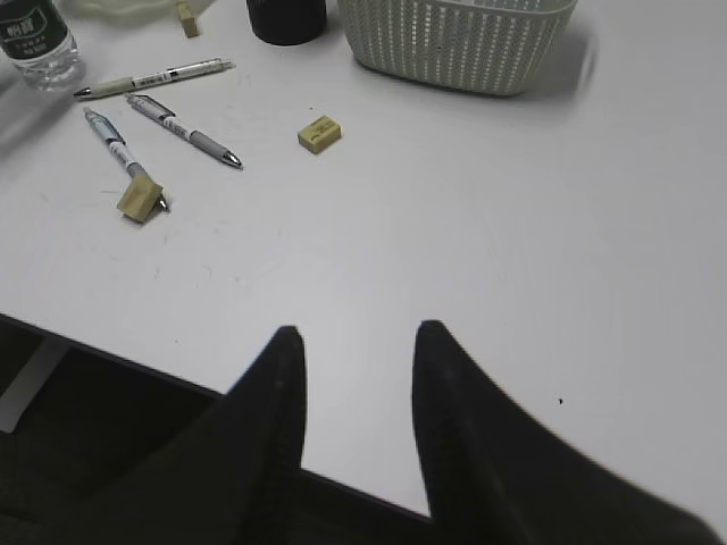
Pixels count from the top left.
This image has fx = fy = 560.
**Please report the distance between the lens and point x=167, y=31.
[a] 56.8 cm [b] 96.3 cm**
[a]

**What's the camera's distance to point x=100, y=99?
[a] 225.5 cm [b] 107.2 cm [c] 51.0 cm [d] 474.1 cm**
[c]

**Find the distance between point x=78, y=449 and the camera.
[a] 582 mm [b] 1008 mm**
[b]

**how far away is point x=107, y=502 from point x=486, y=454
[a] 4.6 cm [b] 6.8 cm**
[a]

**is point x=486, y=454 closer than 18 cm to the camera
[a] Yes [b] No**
[a]

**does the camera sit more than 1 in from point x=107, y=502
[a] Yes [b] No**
[a]

